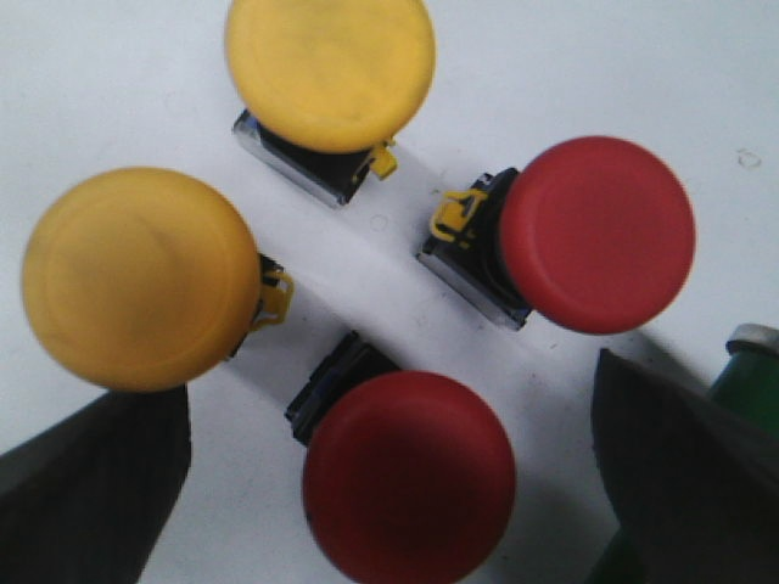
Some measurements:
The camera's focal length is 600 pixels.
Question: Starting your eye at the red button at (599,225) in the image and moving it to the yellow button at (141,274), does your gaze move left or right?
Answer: left

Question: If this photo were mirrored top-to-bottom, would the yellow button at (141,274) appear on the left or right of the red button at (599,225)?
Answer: left

